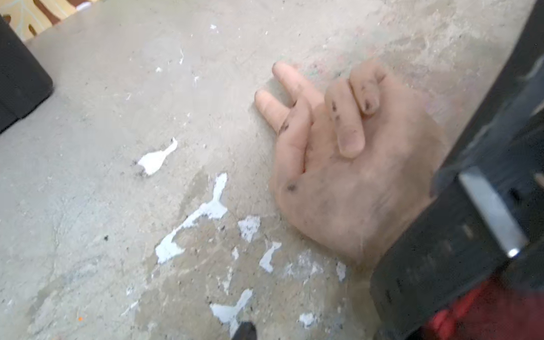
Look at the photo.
Looking at this photo, is pixel <366, 216> or the strap at <439, 252> farther from where the picture was taken? pixel <366, 216>
which one is more distant pixel <515, 195> or pixel <80, 0> pixel <80, 0>
Can you tell if pixel <146, 196> is more than 150 mm away from the camera? Yes
From this vantage point, how far off is pixel <320, 116> (millimeters)? Number only. 199
Distance from the strap at <439, 252> to pixel <80, 0> (millimeters)? Number only. 586
